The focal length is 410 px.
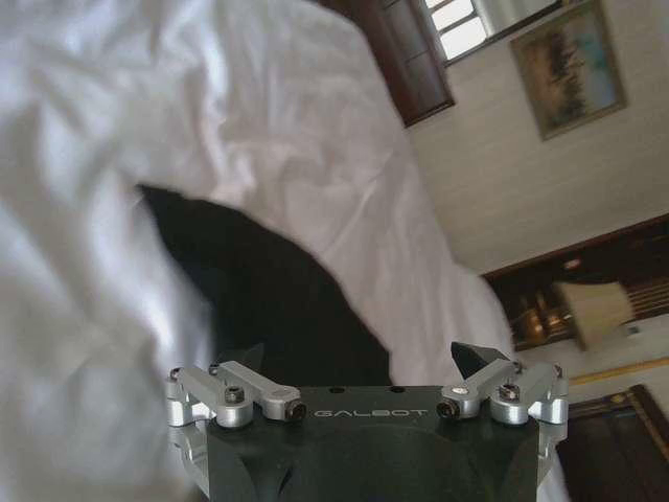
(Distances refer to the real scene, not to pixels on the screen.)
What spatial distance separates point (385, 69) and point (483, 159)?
1171 mm

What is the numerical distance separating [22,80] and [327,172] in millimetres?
394

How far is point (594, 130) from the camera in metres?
3.196

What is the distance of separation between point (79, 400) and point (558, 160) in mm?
3787

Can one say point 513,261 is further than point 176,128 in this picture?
Yes

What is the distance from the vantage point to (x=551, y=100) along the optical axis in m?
3.160

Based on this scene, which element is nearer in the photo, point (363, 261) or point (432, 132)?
point (363, 261)

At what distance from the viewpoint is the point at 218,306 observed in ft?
0.909

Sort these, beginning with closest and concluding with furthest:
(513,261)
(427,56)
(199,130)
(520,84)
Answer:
(199,130) → (427,56) → (520,84) → (513,261)

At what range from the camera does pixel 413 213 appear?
1.062 m

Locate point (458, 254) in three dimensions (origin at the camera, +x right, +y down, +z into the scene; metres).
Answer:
(1.121, -0.022, 3.814)

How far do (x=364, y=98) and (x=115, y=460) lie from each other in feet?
3.242

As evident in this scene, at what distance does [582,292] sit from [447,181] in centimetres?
151.9

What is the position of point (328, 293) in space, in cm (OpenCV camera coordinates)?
(-0.9, 3.8, 43.3)

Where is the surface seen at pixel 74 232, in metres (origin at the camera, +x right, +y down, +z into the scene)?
(-0.133, -0.012, 0.207)

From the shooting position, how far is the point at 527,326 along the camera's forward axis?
2.556m

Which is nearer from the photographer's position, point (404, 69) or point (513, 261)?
point (404, 69)

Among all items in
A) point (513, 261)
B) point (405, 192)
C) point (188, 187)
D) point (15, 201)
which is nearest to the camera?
point (15, 201)

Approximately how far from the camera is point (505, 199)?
3.541m

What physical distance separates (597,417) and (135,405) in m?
2.455

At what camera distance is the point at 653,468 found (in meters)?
1.758

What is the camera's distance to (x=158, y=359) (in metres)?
0.222

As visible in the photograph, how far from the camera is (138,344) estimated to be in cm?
21.4
